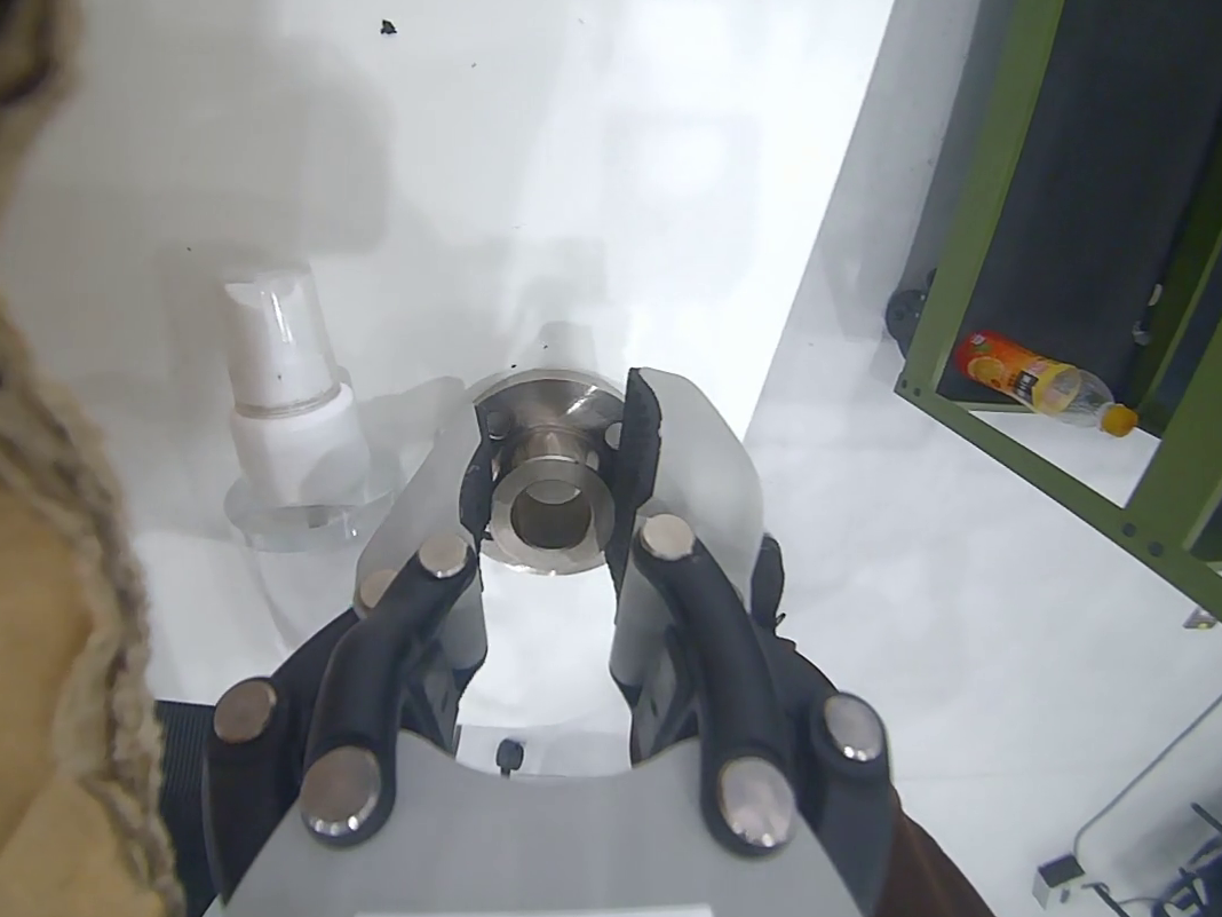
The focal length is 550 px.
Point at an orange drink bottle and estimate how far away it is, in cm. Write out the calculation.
Location: (1041, 382)
Endpoints: (1034, 412), (1055, 360)
Span in the image = √((1055 − 1034)² + (412 − 360)²) = 56 px
Actual span ≈ 6.3 cm
Depth = focal length × actual span / span in the image = 550 × 6.3 / 56 = 61.9 cm
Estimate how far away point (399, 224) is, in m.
0.12
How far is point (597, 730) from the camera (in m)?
1.15
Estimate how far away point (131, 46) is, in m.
0.10
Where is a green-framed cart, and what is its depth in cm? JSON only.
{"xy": [996, 179], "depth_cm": 57.5}
